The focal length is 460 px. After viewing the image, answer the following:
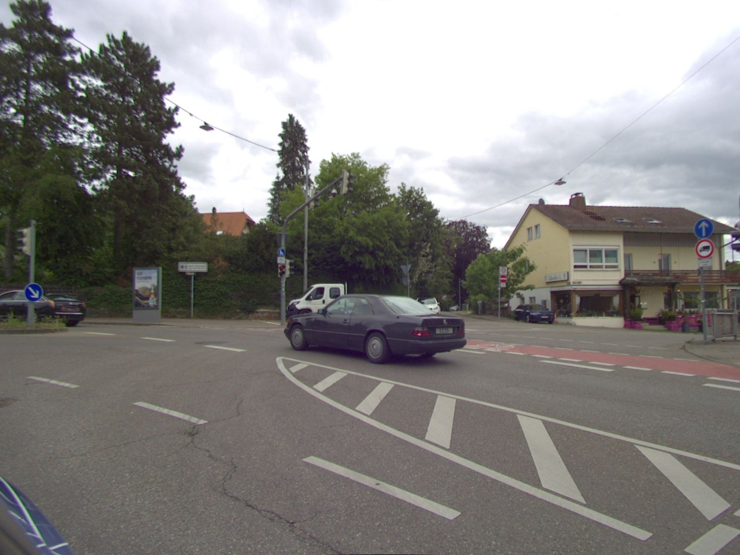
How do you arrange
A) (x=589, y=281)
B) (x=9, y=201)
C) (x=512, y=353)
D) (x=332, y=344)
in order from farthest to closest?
1. (x=589, y=281)
2. (x=9, y=201)
3. (x=512, y=353)
4. (x=332, y=344)

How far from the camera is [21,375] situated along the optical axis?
785 centimetres

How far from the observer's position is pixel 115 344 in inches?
478

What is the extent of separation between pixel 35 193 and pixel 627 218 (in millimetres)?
40492

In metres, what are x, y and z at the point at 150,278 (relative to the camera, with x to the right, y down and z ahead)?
(-10.32, 0.04, 22.15)

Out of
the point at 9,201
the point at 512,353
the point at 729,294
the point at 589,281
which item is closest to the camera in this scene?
the point at 512,353

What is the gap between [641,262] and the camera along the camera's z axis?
1446 inches

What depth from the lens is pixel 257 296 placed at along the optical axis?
28.0 meters

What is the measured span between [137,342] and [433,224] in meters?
33.1

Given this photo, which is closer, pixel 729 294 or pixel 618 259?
pixel 618 259

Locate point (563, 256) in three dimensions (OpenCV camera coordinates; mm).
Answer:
(15031, -1547, 35280)

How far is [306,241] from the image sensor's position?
2919cm

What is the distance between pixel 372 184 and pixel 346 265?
5.78m

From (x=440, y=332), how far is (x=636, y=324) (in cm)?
3225

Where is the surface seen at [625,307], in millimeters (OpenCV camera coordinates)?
(19576, 2265, 34622)

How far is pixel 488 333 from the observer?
862 centimetres

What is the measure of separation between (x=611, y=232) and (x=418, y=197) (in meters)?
16.1

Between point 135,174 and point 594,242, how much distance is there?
31.4m

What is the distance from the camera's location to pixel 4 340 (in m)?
13.3

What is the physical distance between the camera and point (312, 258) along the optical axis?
28.7 metres

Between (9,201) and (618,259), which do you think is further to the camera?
(618,259)

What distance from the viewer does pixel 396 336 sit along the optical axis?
8.87m

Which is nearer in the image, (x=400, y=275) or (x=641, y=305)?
(x=400, y=275)
